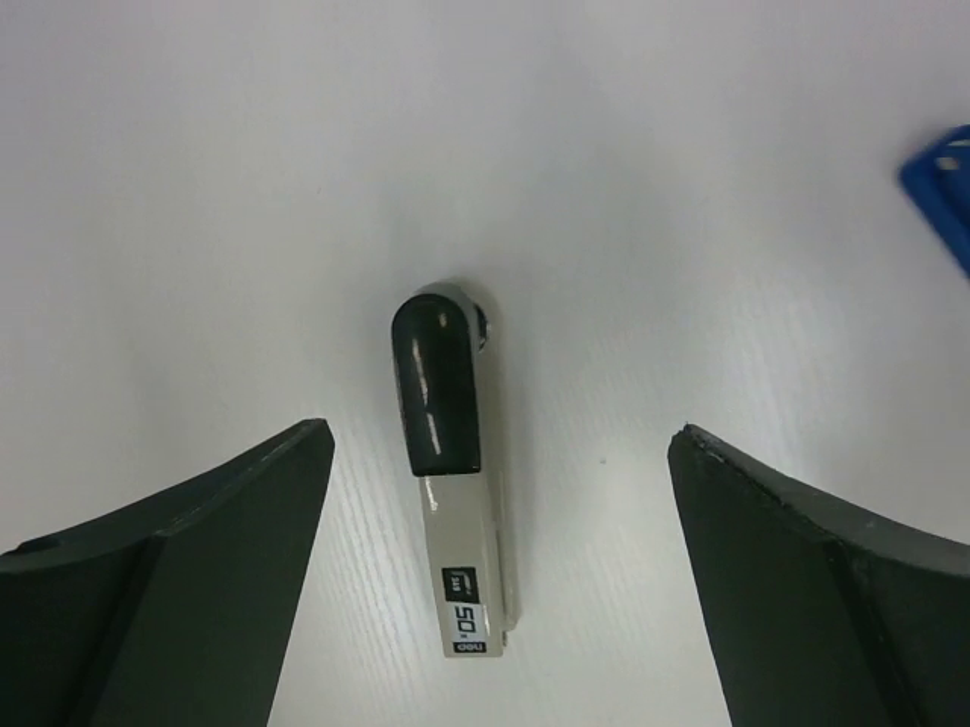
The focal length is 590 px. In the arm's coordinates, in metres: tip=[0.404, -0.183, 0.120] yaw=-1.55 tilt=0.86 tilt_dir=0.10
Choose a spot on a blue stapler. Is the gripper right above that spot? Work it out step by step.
Blue stapler: at (934, 177)
Spot straight below the gripper: (521, 404)
Error right in the image ≈ 0.157 m
Error up in the image ≈ 0.088 m
Image right, in the arm's axes = (cos(yaw), sin(yaw)) = (cos(-1.55), sin(-1.55)) = (0.021, -1.000)
Image up, in the arm's axes = (-sin(yaw), cos(yaw)) = (1.000, 0.021)
Move = error right × image right + error up × image up = 0.157 × (0.021, -1.000) + 0.088 × (1.000, 0.021) = (0.091, -0.155) m
New position = tip + move = (0.404, -0.183) + (0.091, -0.155) = (0.495, -0.338) m
Length of the move = √(0.091² + (-0.155)²) = 0.180 m
Lined up (within 0.02 m)? 0.180 ≥ 0.02, so no
